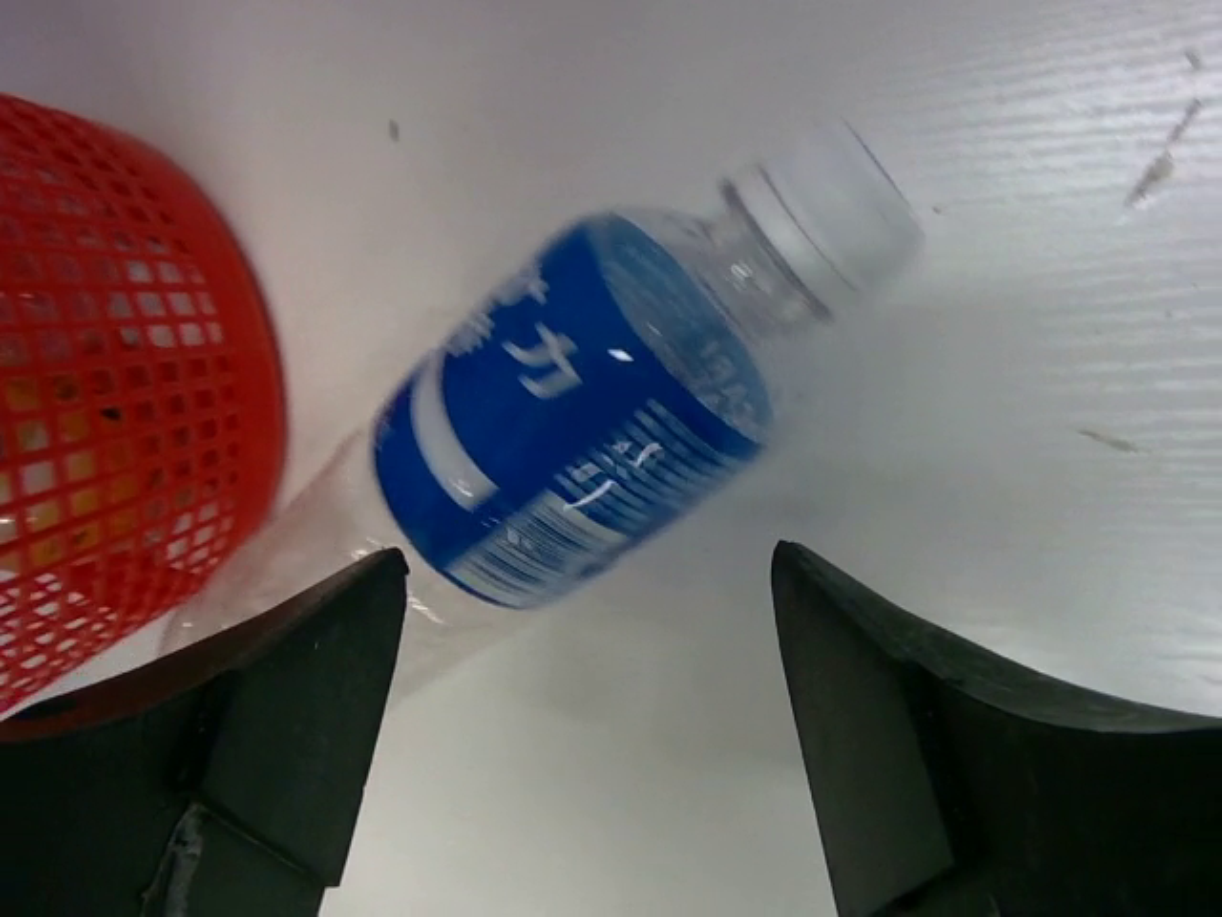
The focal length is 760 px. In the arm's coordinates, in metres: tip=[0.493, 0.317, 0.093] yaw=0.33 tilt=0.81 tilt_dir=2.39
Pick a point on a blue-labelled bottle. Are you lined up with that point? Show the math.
Blue-labelled bottle: at (571, 440)
Spot straight below the gripper: (588, 562)
Offset right in the image: about 0.002 m
Offset up in the image: about 0.026 m
Image right, in the arm's axes = (cos(yaw), sin(yaw)) = (cos(0.33), sin(0.33)) = (0.946, 0.324)
Image up, in the arm's axes = (-sin(yaw), cos(yaw)) = (-0.324, 0.946)
Move = offset right * image right + offset up * image up = 0.002 * (0.946, 0.324) + 0.026 * (-0.324, 0.946) = (-0.007, 0.025) m
New position = tip + move = (0.493, 0.317) + (-0.007, 0.025) = (0.486, 0.342) m
Distance to move = sqrt((-0.007)^2 + 0.025^2) = 0.026 m
Lined up (within 0.02 m)? 0.026 >= 0.02, so no
